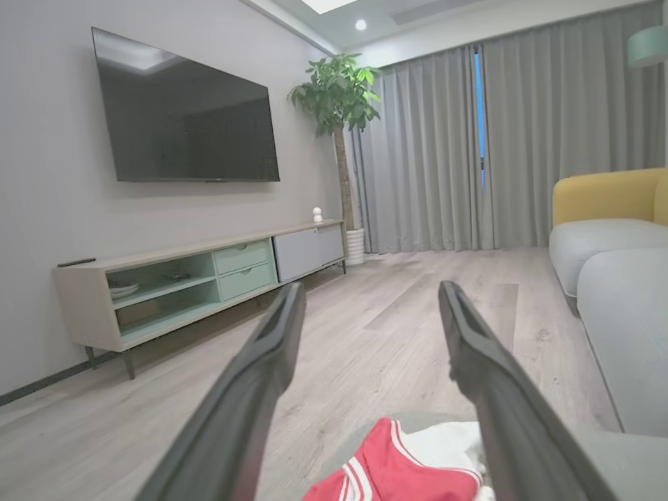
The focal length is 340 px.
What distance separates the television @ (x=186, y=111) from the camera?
about 2.14 meters
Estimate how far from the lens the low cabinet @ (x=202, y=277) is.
about 1.92 meters
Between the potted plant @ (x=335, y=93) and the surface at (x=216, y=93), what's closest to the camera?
the surface at (x=216, y=93)
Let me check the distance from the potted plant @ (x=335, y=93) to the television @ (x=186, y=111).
about 1.39 meters
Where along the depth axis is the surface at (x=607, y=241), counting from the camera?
about 1.38 meters
